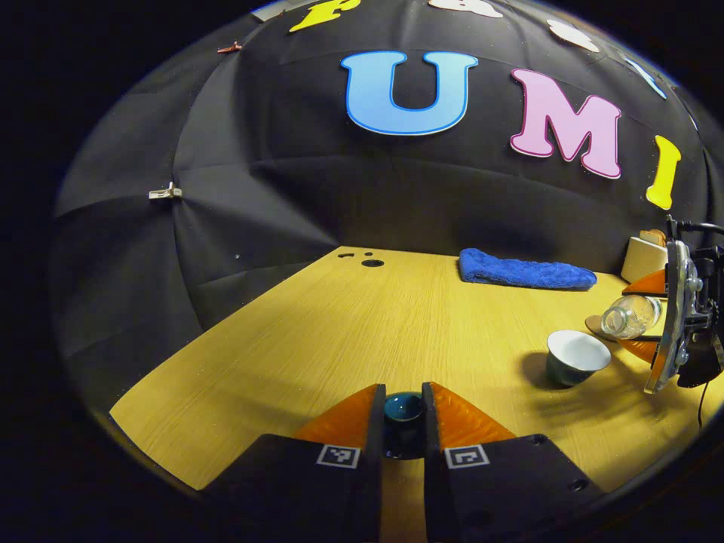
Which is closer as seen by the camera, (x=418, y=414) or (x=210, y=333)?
(x=418, y=414)

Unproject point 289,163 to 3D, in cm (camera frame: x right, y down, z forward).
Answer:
(-21.2, -34.0, 58.9)

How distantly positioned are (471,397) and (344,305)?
244mm

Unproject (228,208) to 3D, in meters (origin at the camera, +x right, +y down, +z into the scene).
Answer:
(-0.397, -0.206, 0.605)

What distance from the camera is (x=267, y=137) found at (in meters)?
0.555

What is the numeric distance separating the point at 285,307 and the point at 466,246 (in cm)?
48.8

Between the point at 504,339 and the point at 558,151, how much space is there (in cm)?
54.2

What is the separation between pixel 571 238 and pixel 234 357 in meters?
0.793

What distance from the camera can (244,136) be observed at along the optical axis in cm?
54.8

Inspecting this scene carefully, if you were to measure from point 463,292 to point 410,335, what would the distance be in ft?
0.617

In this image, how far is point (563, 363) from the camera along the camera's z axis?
14.7 cm

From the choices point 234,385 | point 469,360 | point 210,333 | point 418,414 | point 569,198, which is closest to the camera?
point 418,414

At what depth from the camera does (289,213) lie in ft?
2.198

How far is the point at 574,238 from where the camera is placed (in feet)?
1.527

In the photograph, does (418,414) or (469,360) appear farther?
(469,360)

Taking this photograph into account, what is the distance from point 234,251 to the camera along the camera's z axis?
0.649 metres

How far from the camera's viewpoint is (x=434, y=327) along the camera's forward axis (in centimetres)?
30.5

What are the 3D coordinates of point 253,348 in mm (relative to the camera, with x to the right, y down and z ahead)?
(-134, 103, 255)

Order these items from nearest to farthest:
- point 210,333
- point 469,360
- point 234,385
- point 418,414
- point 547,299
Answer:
1. point 418,414
2. point 234,385
3. point 469,360
4. point 210,333
5. point 547,299

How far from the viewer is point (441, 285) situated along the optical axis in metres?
0.456

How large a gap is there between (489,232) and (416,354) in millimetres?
465

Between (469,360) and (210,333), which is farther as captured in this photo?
(210,333)

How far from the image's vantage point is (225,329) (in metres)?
0.290
